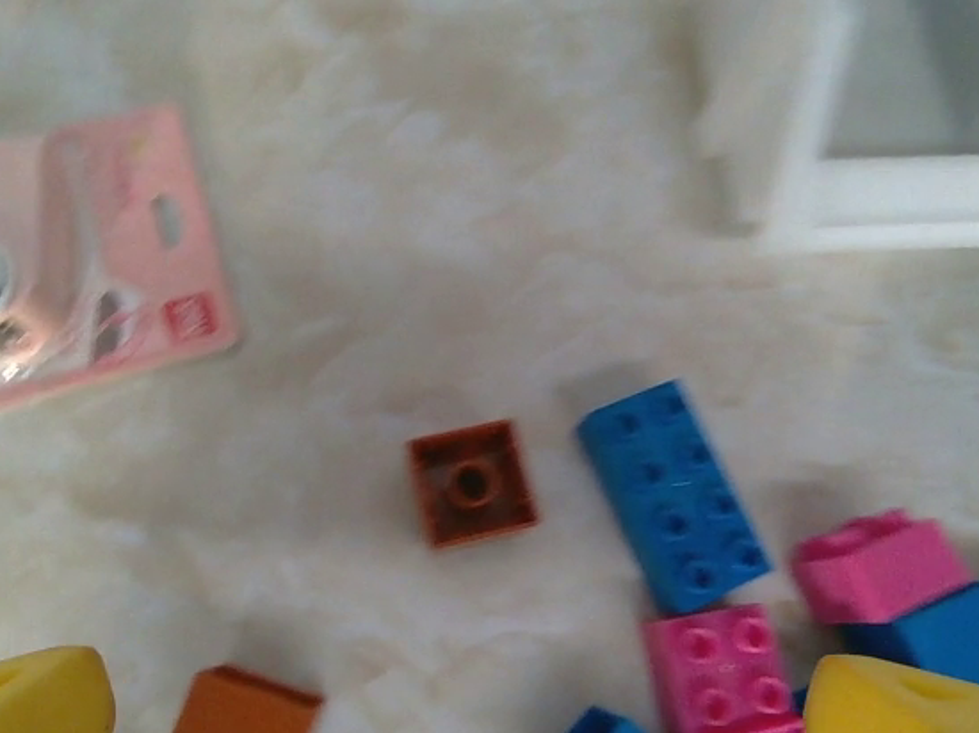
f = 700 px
If a cloth is pulled across the picture starting from the left edge, which gets covered first: the long blue brick @ (673,493) or the square brown brick @ (474,483)?
1. the square brown brick
2. the long blue brick
Answer: 1. the square brown brick
If you trim the photo inward from its left edge, which gets cut off first, the square brown brick @ (474,483) or the long blue brick @ (673,493)?
1. the long blue brick
2. the square brown brick
Answer: 2. the square brown brick
